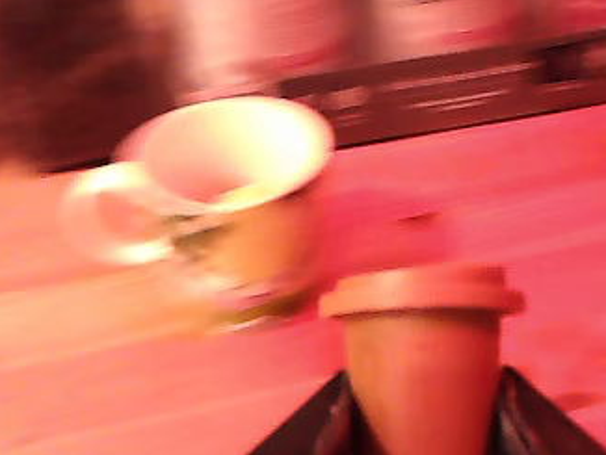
Determine the distance from the tan coffee capsule seen at (x=422, y=370) to pixel (x=512, y=327). (in cm) Leave out the unit. Answer: 28.2
How far does the tan coffee capsule seen at (x=422, y=370) lie from the point of view of this shot in cm? Leave out the unit. Answer: 11.3
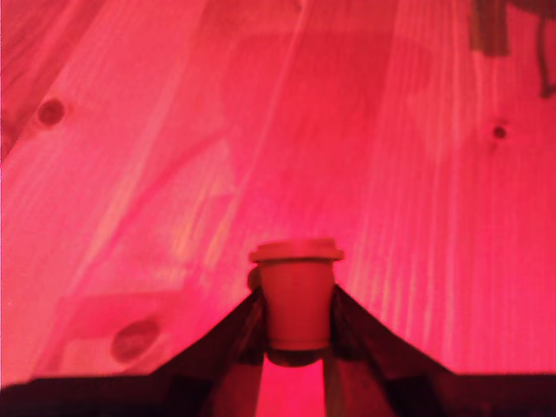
Determine the distance from the small tapered capsule seen at (x=295, y=296) to pixel (x=285, y=284). (in cm) Leave out the unit. Answer: 0.5
How far does pixel (x=402, y=107) lie from the point of view of this shot in cm? Leave out the unit. Answer: 17.5
